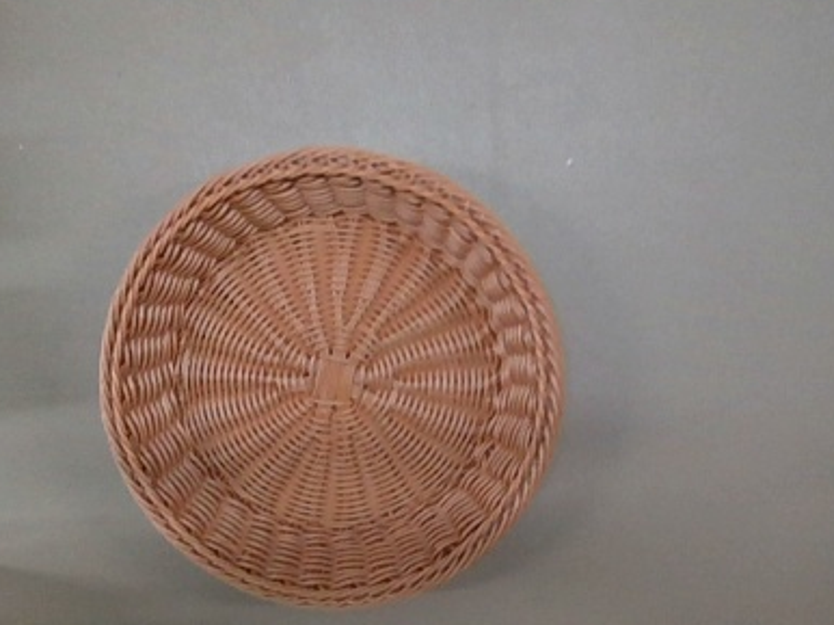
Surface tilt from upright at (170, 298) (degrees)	39
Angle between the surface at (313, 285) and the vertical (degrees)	88
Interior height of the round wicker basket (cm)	4.4
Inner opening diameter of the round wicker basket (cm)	27.3
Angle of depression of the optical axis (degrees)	87
